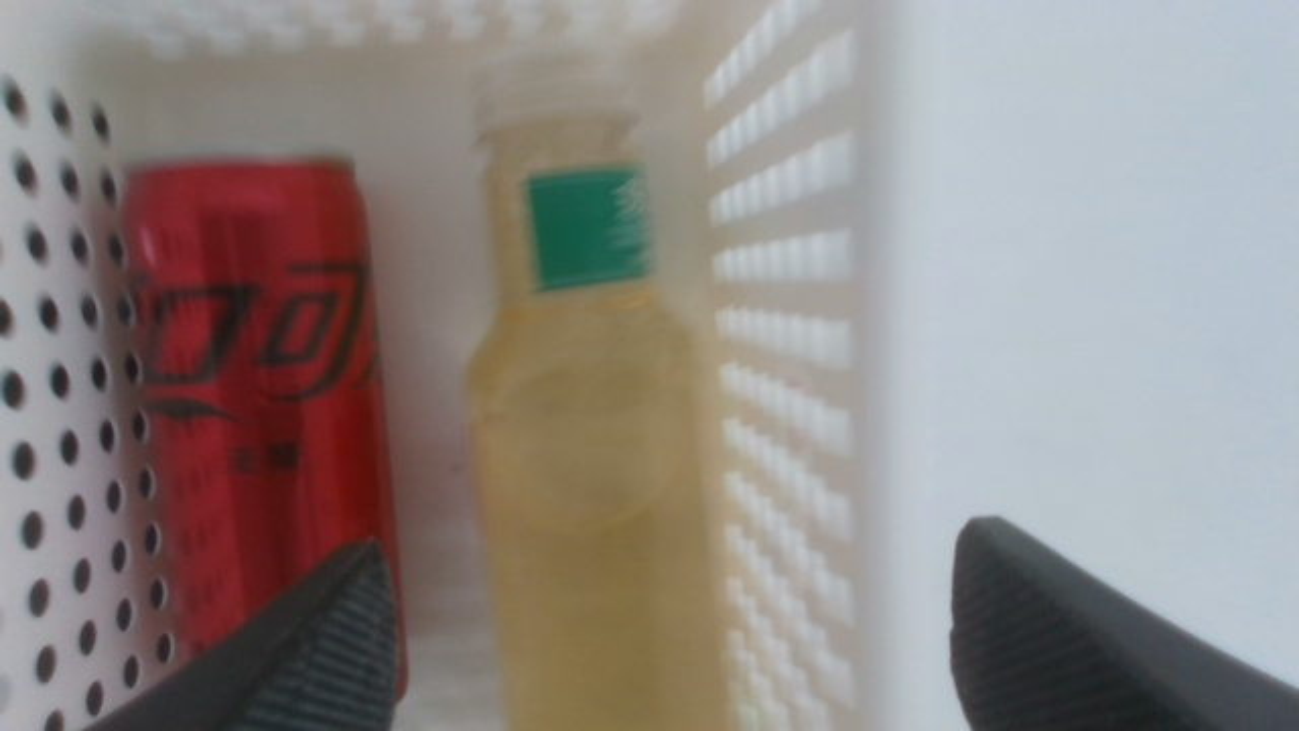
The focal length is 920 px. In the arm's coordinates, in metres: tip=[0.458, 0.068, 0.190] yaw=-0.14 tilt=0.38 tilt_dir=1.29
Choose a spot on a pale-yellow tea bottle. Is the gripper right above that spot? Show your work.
Pale-yellow tea bottle: pixel (589, 447)
Where the gripper would land: (653, 493)
Error right in the picture ≈ -0.015 m
Error up in the picture ≈ 0.011 m
Picture right, in the arm's axes = (cos(yaw), sin(yaw)) = (cos(-0.14), sin(-0.14)) = (0.990, -0.140)
Picture up, in the arm's axes = (-sin(yaw), cos(yaw)) = (0.140, 0.990)
Move = error right · picture right + error up · picture up = -0.015 · (0.990, -0.140) + 0.011 · (0.140, 0.990) = (-0.013, 0.013) m
New position = tip + move = (0.458, 0.068) + (-0.013, 0.013) = (0.445, 0.081) m
Distance to move = √((-0.013)² + 0.013²) = 0.018 m
Lined up (within 0.02 m)? 0.018 < 0.02, so yes
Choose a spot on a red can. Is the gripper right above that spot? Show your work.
Red can: pixel (256, 386)
Where the gripper would land: (653, 493)
Error right in the picture ≈ -0.086 m
Error up in the picture ≈ 0.028 m
Picture right, in the arm's axes = (cos(yaw), sin(yaw)) = (cos(-0.14), sin(-0.14)) = (0.990, -0.140)
Picture up, in the arm's axes = (-sin(yaw), cos(yaw)) = (0.140, 0.990)
Move = error right · picture right + error up · picture up = -0.086 · (0.990, -0.140) + 0.028 · (0.140, 0.990) = (-0.081, 0.040) m
New position = tip + move = (0.458, 0.068) + (-0.081, 0.040) = (0.377, 0.108) m
Distance to move = √((-0.081)² + 0.040²) = 0.090 m
Lined up (within 0.02 m)? 0.090 ≥ 0.02, so no
